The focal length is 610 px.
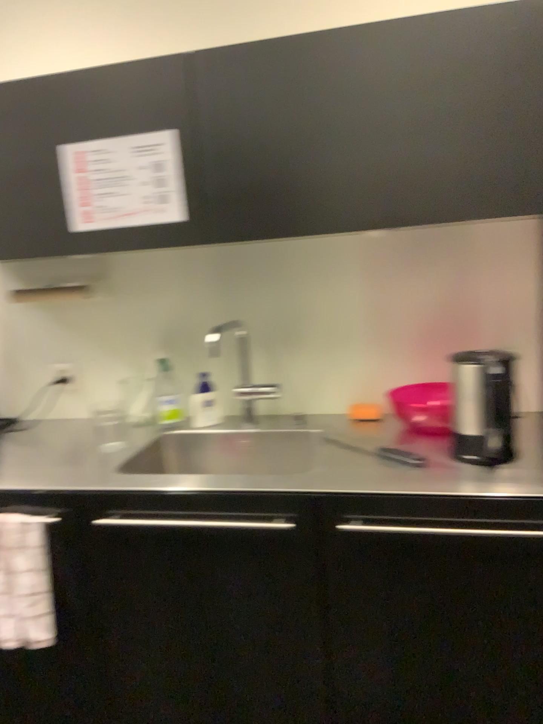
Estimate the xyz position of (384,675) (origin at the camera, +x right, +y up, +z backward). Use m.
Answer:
(0.25, -0.71, -1.33)

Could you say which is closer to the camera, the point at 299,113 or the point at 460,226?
the point at 299,113

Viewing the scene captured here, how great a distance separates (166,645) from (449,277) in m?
1.22

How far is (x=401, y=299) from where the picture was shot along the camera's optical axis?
1780 mm

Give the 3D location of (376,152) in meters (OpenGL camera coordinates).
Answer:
(0.24, 0.46, -1.38)

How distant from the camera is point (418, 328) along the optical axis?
1.79 meters

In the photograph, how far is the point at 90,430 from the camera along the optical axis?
6.84ft

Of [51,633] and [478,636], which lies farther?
[51,633]

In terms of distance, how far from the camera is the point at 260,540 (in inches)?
52.9

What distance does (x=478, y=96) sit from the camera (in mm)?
1309

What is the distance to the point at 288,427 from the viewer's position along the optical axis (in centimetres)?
184

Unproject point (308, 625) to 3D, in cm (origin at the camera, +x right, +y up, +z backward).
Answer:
(8, -60, -135)

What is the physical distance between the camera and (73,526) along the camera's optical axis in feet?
4.68

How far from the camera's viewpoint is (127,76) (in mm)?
1459

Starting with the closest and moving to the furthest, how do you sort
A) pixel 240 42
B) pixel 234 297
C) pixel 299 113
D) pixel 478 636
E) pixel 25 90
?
1. pixel 478 636
2. pixel 299 113
3. pixel 25 90
4. pixel 240 42
5. pixel 234 297

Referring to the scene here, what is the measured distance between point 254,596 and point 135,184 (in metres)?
1.04

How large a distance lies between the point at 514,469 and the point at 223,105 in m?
1.06

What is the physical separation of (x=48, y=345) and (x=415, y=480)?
134 centimetres

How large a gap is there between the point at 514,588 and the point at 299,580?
17.5 inches

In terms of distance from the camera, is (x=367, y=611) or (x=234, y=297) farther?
(x=234, y=297)

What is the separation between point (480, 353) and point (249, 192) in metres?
0.69

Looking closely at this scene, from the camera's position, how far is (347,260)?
5.87 feet

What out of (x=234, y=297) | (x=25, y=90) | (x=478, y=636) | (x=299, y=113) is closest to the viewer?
(x=478, y=636)
